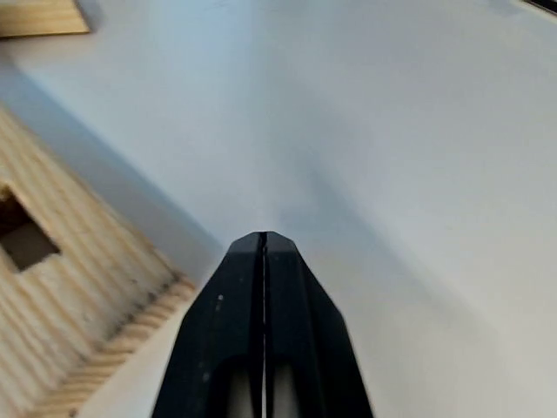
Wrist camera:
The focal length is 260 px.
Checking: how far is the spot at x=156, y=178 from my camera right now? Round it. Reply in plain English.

Approximately 13 cm.

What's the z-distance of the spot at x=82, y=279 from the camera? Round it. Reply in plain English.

The depth is 8 cm.

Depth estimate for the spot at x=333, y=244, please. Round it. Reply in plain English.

Maybe 12 cm.

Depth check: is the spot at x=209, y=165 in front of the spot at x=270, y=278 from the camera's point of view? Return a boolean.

false

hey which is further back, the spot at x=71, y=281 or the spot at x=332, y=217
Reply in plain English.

The spot at x=332, y=217, by depth.

